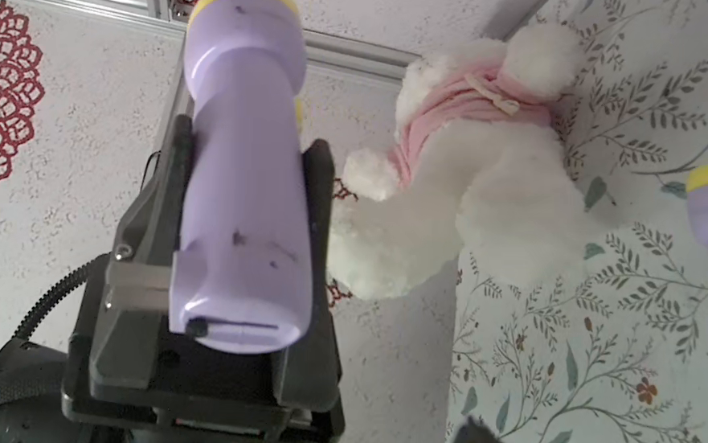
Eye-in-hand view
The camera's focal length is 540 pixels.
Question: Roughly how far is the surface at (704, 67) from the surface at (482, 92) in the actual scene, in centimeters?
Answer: 15.9 cm

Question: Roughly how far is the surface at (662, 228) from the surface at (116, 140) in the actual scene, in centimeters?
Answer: 56.6 cm

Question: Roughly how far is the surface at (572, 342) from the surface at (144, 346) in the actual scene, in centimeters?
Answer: 37.5 cm

